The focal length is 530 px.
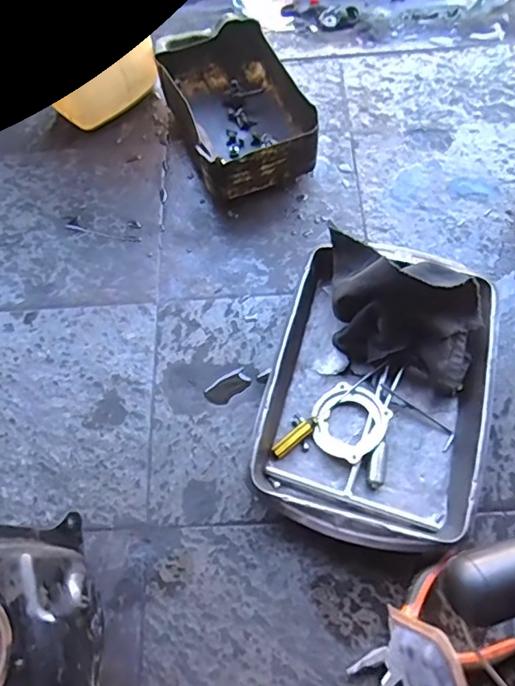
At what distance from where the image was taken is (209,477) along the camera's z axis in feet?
2.02

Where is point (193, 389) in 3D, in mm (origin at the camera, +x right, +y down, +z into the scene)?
(-81, 59, 666)

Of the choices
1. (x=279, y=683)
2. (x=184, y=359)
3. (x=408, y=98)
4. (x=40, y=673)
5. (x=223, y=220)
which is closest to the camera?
(x=40, y=673)

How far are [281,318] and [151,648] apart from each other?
1.335 ft

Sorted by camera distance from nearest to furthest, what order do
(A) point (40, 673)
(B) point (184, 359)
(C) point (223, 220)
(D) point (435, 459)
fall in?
(A) point (40, 673) → (D) point (435, 459) → (B) point (184, 359) → (C) point (223, 220)

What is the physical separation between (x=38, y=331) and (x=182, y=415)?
240 millimetres

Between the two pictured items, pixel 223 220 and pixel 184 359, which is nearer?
pixel 184 359

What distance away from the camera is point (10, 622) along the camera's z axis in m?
0.40

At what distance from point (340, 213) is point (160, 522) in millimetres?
488

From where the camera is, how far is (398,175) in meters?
0.79

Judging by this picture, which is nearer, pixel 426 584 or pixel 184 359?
pixel 426 584

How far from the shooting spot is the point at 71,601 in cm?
45.4

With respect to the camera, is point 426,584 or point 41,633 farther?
point 426,584

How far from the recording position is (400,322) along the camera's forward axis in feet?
1.97

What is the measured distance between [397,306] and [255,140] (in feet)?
1.31

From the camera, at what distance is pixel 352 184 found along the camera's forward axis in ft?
2.59

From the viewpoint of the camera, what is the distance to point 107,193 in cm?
80.9

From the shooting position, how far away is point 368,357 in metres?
0.64

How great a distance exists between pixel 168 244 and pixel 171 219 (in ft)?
0.15

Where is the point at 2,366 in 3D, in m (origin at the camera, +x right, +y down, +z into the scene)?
(-0.336, 0.031, 0.693)

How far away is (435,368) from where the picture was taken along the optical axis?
0.61 m

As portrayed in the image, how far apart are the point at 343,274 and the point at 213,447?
10.49 inches

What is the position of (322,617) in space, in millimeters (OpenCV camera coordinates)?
(68, 287, 548)
